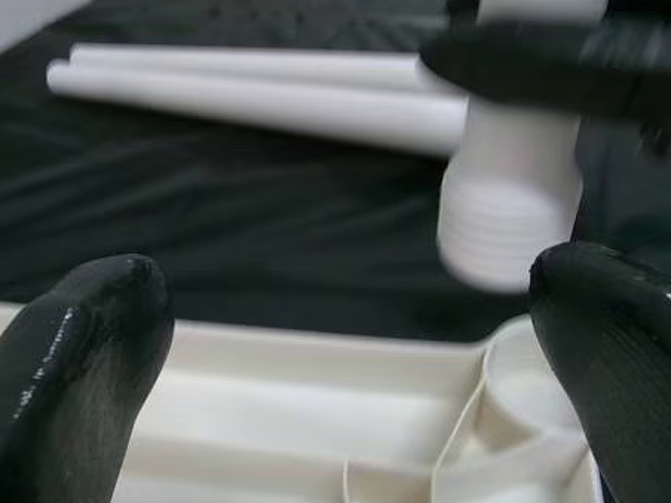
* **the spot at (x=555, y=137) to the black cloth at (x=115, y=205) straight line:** 0.30 m
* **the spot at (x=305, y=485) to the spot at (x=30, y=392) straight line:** 0.19 m
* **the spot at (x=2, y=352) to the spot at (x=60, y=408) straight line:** 0.01 m
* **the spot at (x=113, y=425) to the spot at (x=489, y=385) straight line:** 0.19 m
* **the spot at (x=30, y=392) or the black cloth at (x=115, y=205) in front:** The spot at (x=30, y=392)
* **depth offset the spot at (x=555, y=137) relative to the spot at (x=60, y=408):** 0.13 m
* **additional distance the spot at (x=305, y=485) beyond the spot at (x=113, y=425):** 0.15 m
